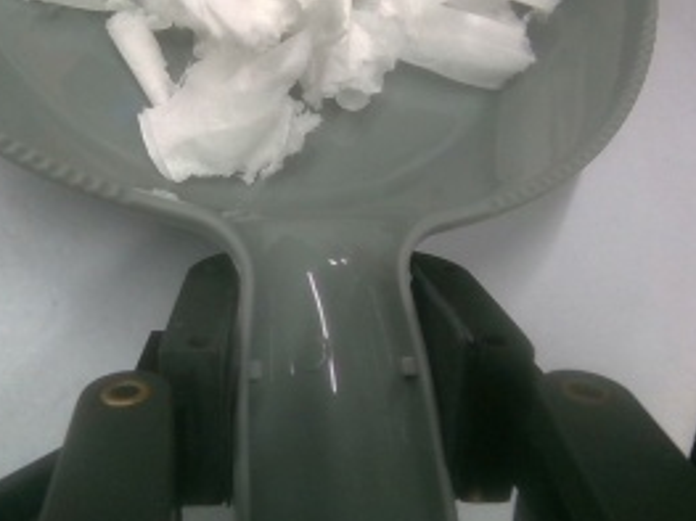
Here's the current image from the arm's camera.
What's the range from the camera to the point at <313, 435>?
A: 2.5 centimetres
B: 3.6 centimetres
C: 5.2 centimetres
D: 7.6 centimetres
Answer: D
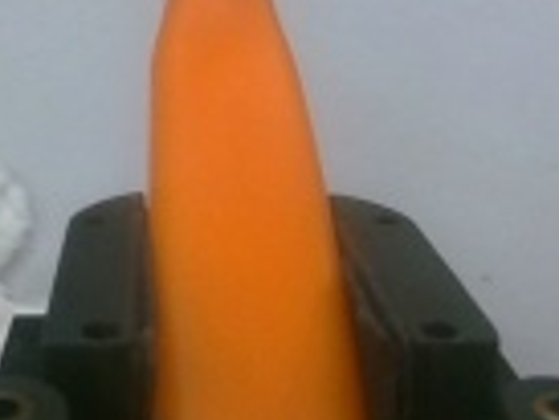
What's the range from the camera to the point at <548, 79>?
A: 86.7 centimetres
B: 150.1 centimetres
C: 50.1 centimetres
D: 29.0 centimetres
Answer: D
